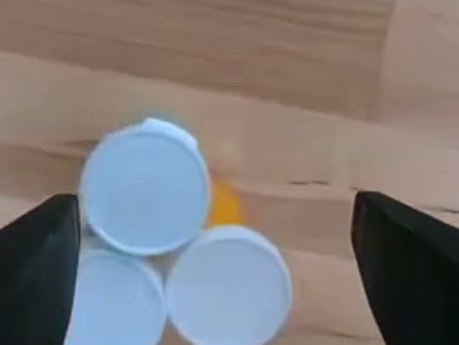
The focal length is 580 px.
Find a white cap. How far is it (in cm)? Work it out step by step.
Pixel: (225, 283)
Edge pixels: (185, 337), (274, 247)
Size in pixels = √((274 − 185)² + (337 − 247)²) = 127 px
Physical size ≈ 2.7 cm
Distance from the camera = focal length × physical size / size in pixels = 580 × 2.7 / 127 = 12.3 cm
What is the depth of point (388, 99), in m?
0.182
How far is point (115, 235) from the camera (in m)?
0.117
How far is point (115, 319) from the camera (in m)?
0.120
